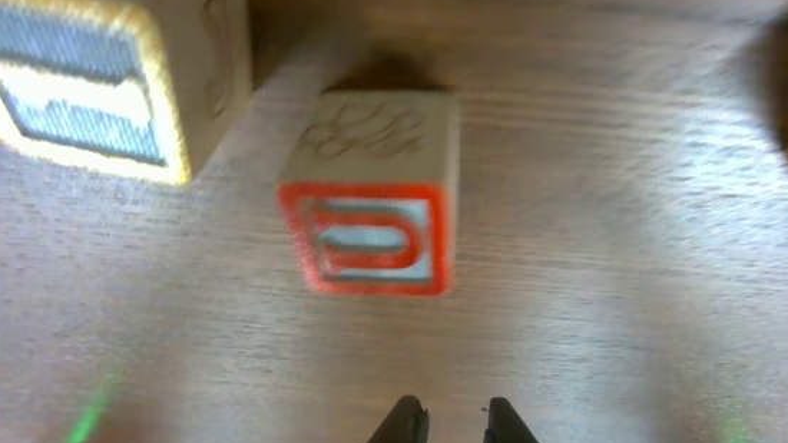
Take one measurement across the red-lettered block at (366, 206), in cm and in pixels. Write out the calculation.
Physical span ≈ 4.1 cm
Endpoints: (364, 293), (369, 92)
Apparent span = √((369 − 364)² + (293 − 92)²) = 201 px
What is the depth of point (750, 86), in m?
0.093
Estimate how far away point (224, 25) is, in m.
0.079
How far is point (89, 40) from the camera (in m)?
0.061
